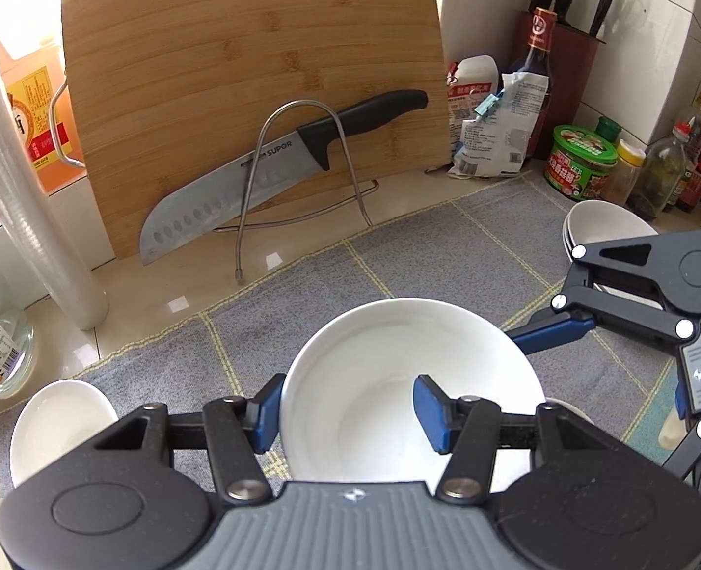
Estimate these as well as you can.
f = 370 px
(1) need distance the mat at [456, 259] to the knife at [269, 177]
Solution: 0.196 meters.
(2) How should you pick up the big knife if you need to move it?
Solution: Grip it firmly by its handle and keep the blade away from people and other objects.
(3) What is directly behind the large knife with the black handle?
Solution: A wooden cutting board
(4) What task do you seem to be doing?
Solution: I seem to be picking up or moving a white dish on a kitchen counter.
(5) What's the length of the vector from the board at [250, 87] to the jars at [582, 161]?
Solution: 0.415 meters.
